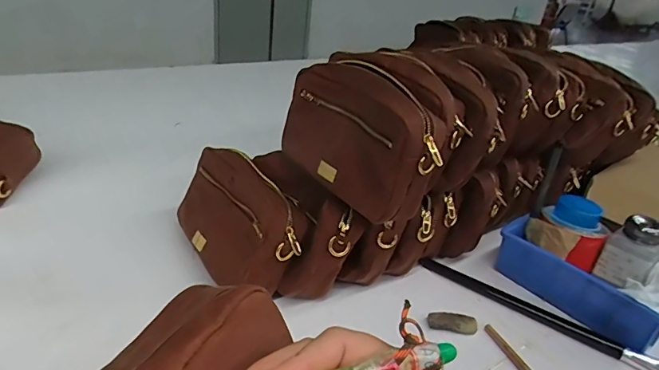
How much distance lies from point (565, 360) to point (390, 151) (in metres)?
0.294

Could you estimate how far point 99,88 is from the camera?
948 millimetres

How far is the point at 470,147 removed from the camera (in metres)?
0.490

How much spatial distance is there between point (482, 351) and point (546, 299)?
0.144 m

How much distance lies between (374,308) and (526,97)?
0.319 metres

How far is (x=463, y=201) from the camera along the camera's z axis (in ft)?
1.869

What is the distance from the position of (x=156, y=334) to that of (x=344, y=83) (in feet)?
1.097

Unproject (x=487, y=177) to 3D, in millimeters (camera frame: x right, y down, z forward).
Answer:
(197, -9, 567)

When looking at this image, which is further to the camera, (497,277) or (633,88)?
(633,88)

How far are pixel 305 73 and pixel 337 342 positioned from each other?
1.231 ft

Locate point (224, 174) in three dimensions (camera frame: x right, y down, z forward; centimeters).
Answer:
(-12.5, -1.3, 54.0)

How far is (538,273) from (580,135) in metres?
0.255

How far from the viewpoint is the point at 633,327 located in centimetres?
49.0

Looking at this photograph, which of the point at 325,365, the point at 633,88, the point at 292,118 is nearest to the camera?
the point at 325,365

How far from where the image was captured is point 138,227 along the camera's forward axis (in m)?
0.632

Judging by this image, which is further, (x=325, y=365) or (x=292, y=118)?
(x=292, y=118)

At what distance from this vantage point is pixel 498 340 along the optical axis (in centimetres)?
49.1

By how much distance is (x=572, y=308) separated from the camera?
0.539m

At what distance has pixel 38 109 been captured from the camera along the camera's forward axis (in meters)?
0.881

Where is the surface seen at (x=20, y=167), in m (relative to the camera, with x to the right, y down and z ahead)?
(-0.431, -0.024, 0.633)

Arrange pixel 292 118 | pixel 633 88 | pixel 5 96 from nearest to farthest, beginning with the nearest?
1. pixel 292 118
2. pixel 633 88
3. pixel 5 96

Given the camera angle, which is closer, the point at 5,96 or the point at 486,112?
the point at 486,112

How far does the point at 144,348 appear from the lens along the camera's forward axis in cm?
21.5
